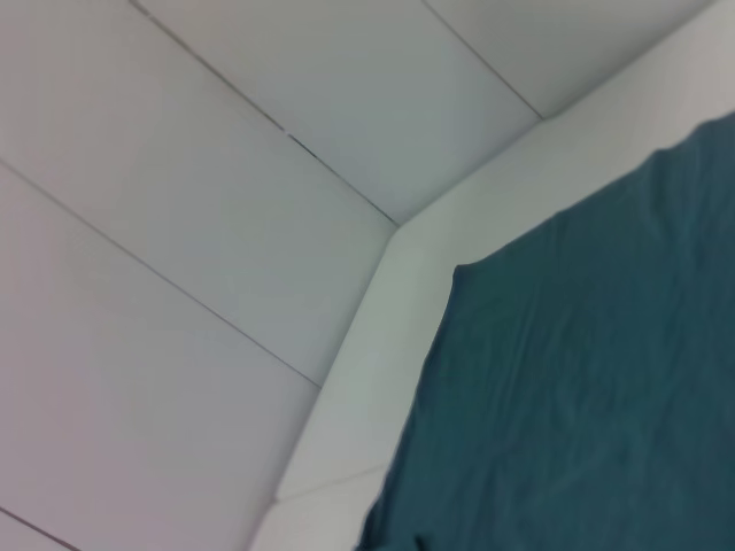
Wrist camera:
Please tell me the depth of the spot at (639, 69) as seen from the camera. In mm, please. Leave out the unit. 921
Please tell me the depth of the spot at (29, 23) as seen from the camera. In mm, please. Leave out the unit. 1127
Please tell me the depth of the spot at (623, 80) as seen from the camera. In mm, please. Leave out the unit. 939
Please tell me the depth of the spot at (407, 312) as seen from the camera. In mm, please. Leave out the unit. 1057
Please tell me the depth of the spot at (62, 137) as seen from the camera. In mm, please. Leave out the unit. 1095
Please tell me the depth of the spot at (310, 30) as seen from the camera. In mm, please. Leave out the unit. 1135
